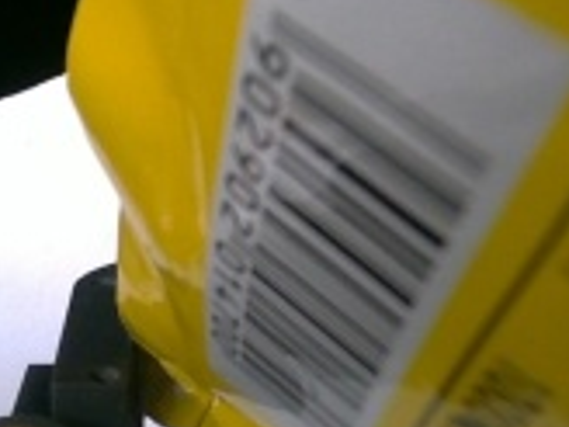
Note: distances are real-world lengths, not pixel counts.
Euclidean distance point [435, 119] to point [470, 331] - 14 millimetres
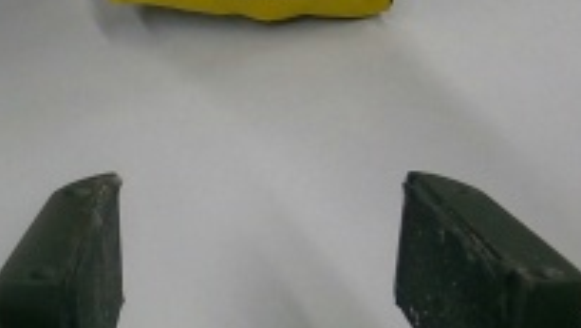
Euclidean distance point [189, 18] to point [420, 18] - 81 millimetres
